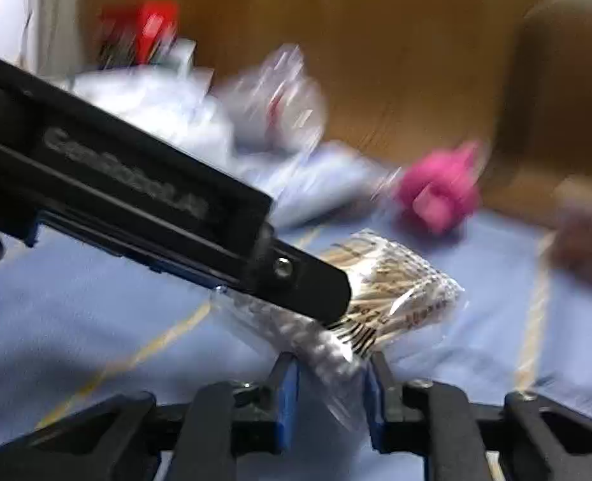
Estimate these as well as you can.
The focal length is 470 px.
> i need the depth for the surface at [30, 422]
Roughly 0.157 metres.
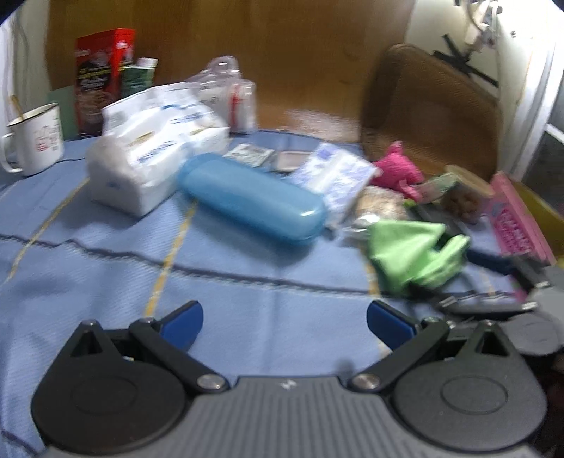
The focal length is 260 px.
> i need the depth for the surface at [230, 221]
Roughly 0.221 metres.
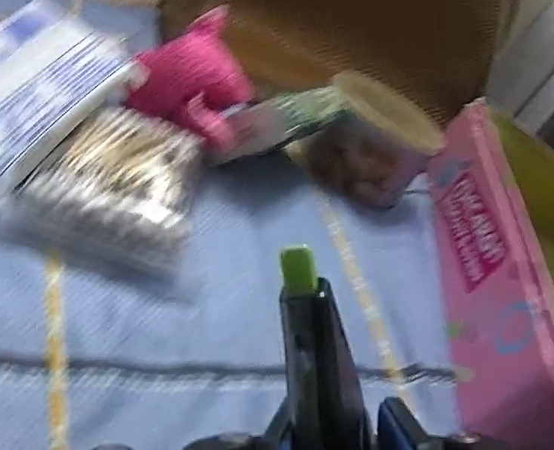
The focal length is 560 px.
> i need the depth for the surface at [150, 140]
Roughly 0.245 metres.
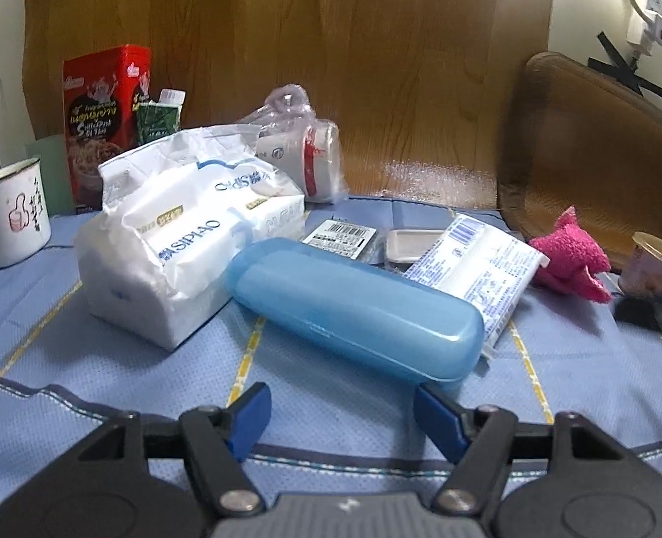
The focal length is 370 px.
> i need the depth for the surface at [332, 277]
Roughly 0.189 metres.
